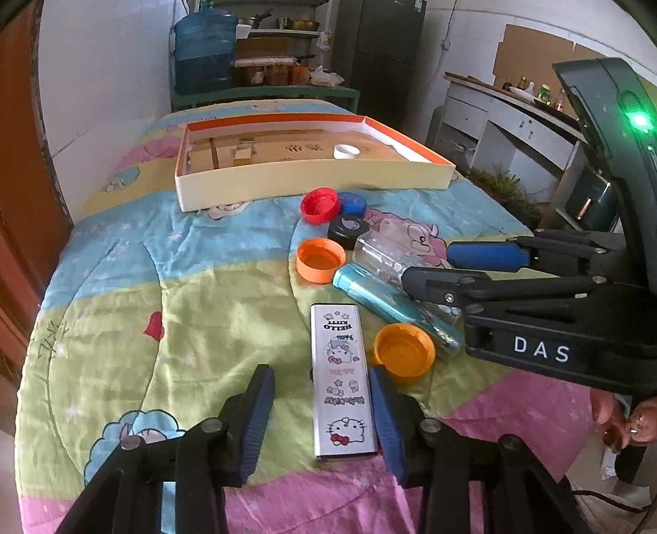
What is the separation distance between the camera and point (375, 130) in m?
0.427

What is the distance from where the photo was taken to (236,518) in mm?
69

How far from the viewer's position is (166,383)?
0.106 metres

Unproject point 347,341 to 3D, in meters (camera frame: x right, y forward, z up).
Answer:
(0.009, 0.128, -0.035)

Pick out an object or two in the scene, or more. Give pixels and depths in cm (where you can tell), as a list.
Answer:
- white Hello Kitty case (342, 382): 11.2 cm
- clear case (384, 257)
- cartoon quilt (166, 278): 15.5 cm
- white cap (346, 152): 33.2 cm
- shallow cream box (307, 184): 24.4 cm
- water jug (205, 50)

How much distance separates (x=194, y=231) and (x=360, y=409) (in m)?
0.167

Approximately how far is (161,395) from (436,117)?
2.105 m

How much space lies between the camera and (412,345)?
0.437 ft

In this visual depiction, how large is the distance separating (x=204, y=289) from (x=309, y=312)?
63 mm

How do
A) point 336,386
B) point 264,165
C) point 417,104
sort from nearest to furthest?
point 336,386 < point 264,165 < point 417,104

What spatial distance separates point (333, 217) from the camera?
0.215m

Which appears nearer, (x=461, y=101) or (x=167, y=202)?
(x=167, y=202)

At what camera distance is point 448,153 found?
4.966 feet

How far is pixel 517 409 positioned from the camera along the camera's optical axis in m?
0.115

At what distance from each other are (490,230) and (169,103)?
107.5 cm

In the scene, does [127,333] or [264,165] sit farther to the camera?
[264,165]

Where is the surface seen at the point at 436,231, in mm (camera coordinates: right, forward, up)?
(94, 232, 33)

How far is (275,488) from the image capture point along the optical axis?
0.082m
